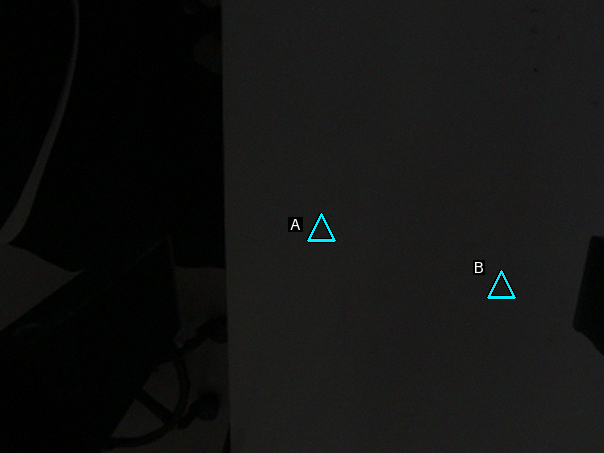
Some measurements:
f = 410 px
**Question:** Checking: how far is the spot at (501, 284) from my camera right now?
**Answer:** Approximately 25.5 cm.

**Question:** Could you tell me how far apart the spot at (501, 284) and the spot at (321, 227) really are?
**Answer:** Approximately 12.2 cm.

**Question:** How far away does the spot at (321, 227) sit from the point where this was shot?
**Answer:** Approximately 26.2 cm.

